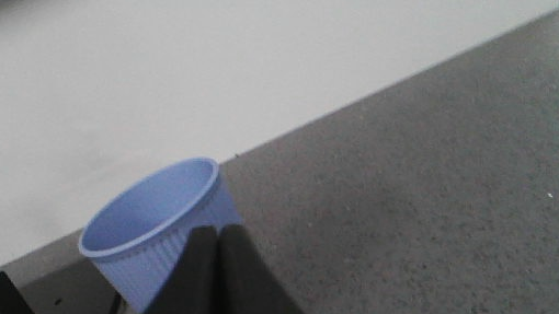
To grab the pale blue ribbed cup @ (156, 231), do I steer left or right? Left.
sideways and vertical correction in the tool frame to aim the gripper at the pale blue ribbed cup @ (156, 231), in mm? 30 millimeters to the left; 64 millimeters down.
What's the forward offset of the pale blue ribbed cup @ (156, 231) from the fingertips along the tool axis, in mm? Roughly 115 millimeters.
